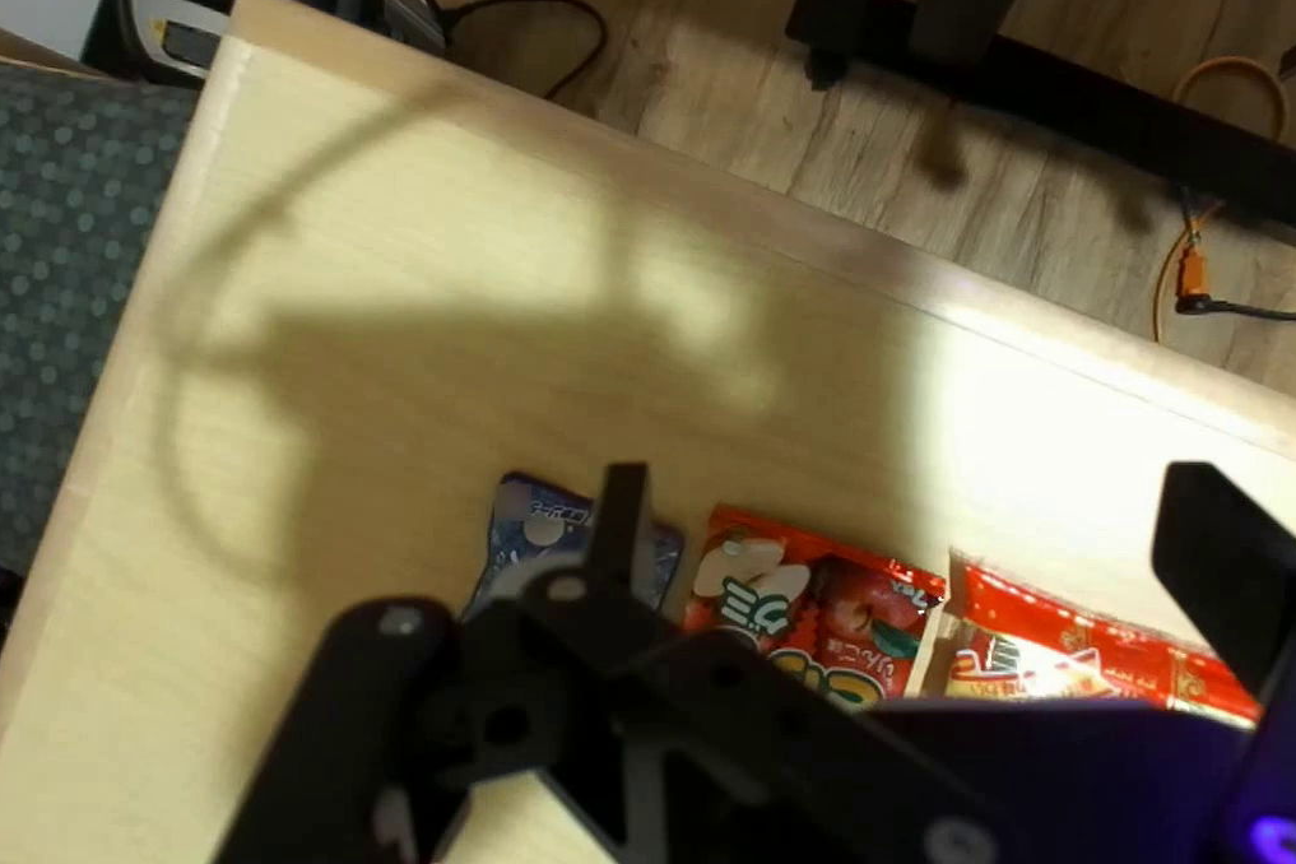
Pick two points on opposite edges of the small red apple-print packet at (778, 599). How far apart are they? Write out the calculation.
Real size ≈ 9.5 cm
Opposite edges: (698, 570), (918, 650)
Apparent size = √((918 - 698)² + (650 - 570)²) = 234 px
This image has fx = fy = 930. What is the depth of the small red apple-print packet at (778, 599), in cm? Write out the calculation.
Depth = focal length × real size / apparent size = 930 × 9.5 / 234 = 37.8 cm
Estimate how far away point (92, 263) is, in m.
0.718
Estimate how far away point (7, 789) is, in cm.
43.0
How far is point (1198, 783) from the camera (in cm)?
8.6
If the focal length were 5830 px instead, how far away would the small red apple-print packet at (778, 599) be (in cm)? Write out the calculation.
Depth = focal length × real size / apparent size = 5830 × 9.5 / 234 = 236.7 cm
